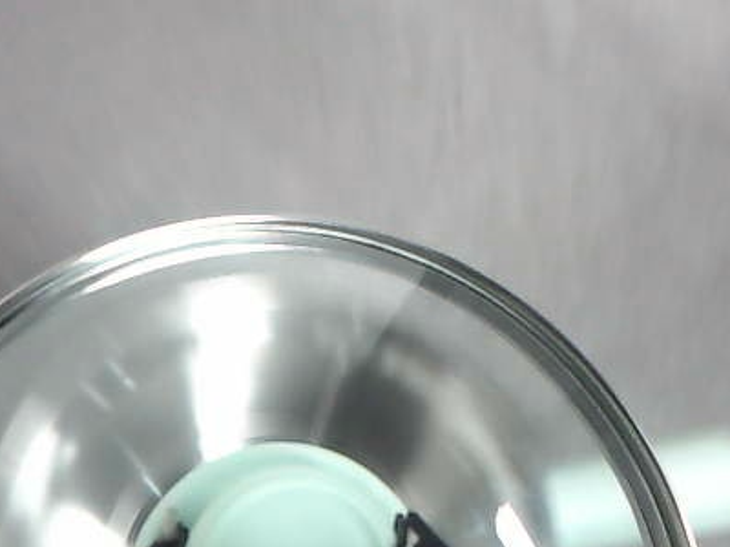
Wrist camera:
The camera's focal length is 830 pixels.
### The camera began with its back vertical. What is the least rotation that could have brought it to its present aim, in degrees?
57

